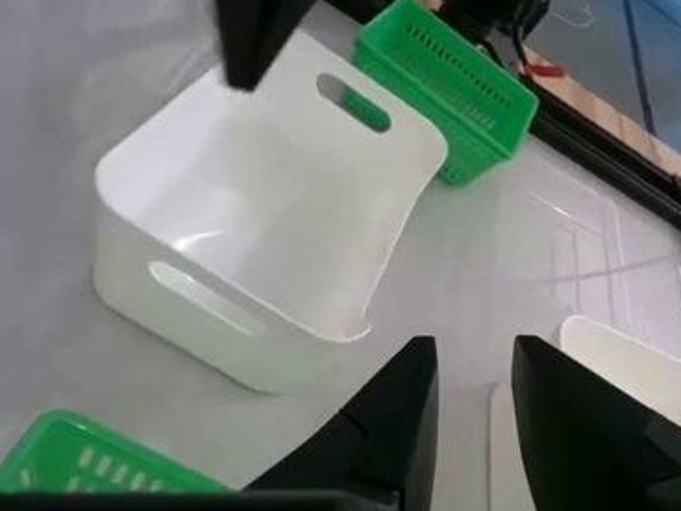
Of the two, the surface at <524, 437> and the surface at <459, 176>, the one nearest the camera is the surface at <524, 437>.
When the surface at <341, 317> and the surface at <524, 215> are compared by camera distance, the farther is the surface at <524, 215>.
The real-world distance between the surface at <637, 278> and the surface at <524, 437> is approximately 0.530 meters.
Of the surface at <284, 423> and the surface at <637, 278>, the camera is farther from the surface at <637, 278>.
